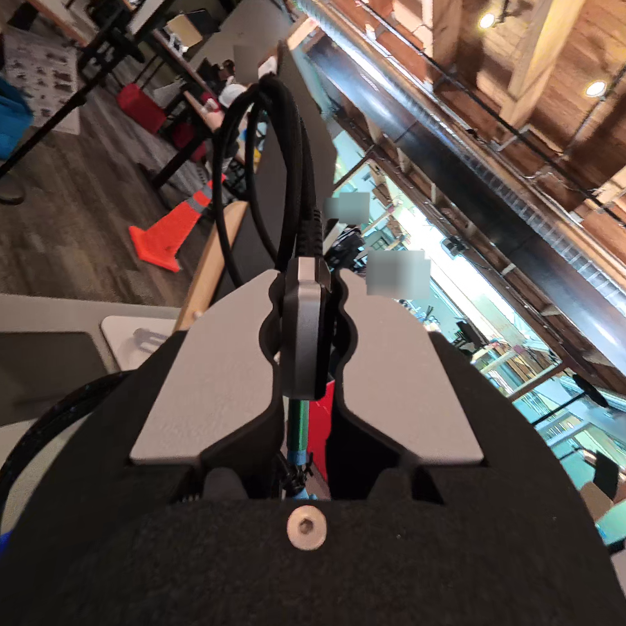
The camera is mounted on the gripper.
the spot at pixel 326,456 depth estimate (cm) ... 68.5
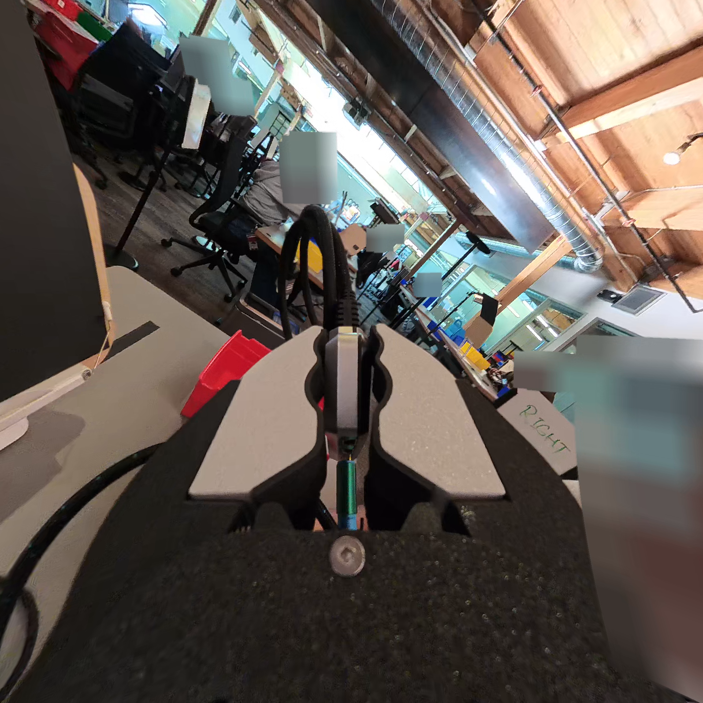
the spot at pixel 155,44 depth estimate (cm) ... 295.6
